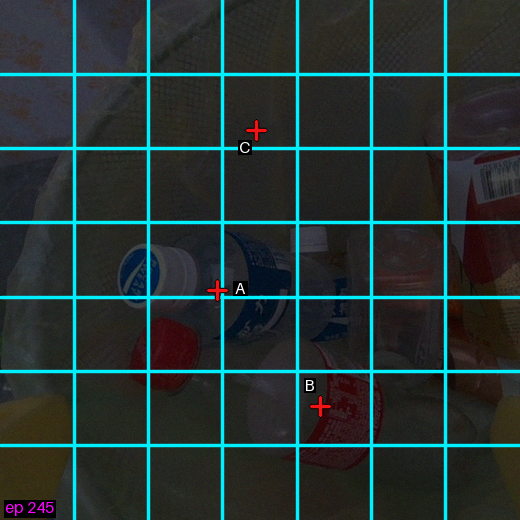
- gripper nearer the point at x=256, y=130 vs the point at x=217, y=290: the point at x=217, y=290
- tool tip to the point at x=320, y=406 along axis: 84 mm
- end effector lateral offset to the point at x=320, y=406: right 19 mm
